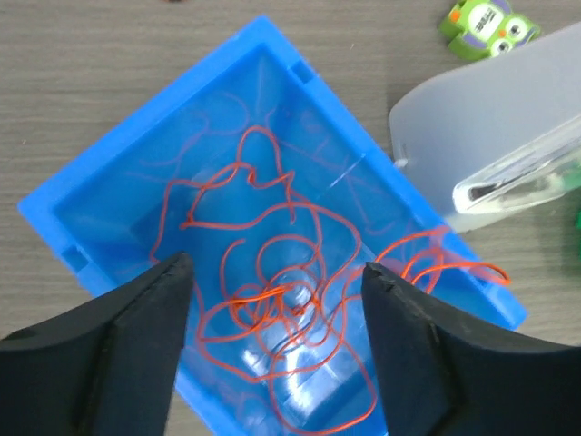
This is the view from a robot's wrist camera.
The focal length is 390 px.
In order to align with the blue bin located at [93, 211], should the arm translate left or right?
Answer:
left
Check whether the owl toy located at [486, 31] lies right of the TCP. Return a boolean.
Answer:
true
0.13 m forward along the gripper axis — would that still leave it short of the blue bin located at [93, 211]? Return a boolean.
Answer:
false
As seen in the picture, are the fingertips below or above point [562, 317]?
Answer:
above
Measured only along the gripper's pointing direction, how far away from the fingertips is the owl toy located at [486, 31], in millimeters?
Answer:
235 mm
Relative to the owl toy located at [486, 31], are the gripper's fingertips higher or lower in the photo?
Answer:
lower
